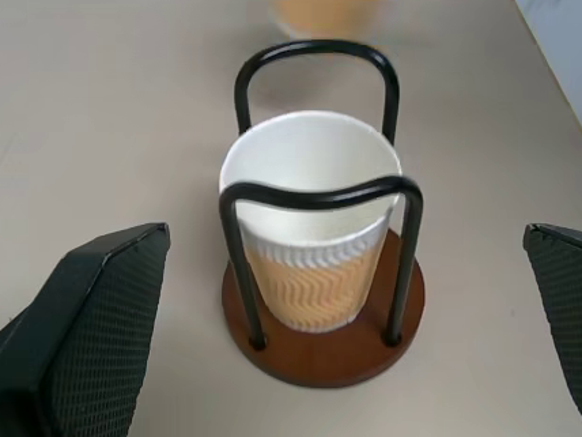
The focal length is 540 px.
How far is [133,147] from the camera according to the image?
0.367 meters

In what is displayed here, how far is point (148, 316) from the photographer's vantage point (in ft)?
0.307

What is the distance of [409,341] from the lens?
10.24 inches

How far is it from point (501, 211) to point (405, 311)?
0.097m

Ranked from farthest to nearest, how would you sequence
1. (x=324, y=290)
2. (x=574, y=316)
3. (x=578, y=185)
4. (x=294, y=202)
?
1. (x=578, y=185)
2. (x=324, y=290)
3. (x=294, y=202)
4. (x=574, y=316)

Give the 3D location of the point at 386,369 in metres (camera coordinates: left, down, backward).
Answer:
(-0.046, 0.073, -0.261)

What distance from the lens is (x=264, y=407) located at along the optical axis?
0.255 meters

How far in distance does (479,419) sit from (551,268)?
6.92 inches

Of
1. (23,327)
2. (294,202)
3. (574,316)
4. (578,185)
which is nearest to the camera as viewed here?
(23,327)

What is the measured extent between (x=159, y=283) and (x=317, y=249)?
0.103 metres

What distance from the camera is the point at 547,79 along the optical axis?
388mm

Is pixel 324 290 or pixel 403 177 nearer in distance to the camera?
pixel 403 177

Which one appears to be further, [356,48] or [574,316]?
[356,48]

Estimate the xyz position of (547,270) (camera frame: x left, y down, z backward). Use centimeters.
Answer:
(-4.7, 0.9, -9.8)

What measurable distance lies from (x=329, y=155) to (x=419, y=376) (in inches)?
4.51

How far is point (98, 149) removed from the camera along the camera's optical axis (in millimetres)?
369

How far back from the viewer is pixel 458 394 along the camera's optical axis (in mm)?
254

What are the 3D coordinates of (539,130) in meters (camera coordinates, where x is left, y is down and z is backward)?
(-0.167, -0.060, -0.359)

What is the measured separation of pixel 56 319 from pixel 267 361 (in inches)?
7.87

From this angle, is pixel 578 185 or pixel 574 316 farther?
pixel 578 185

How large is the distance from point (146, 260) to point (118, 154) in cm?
29.3

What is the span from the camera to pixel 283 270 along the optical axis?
0.211m

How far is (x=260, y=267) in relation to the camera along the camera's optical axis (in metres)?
0.220
